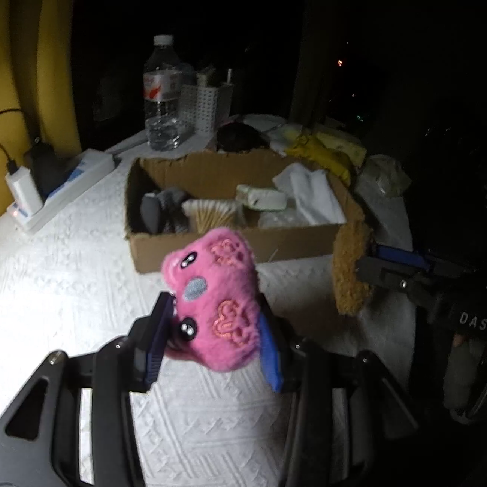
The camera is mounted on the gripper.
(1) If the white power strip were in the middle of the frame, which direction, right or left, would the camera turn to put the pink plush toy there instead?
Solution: right
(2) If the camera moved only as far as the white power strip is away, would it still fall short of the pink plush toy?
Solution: no
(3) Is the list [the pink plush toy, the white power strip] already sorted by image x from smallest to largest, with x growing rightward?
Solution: no
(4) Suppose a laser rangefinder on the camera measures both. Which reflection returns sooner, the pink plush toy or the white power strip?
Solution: the pink plush toy
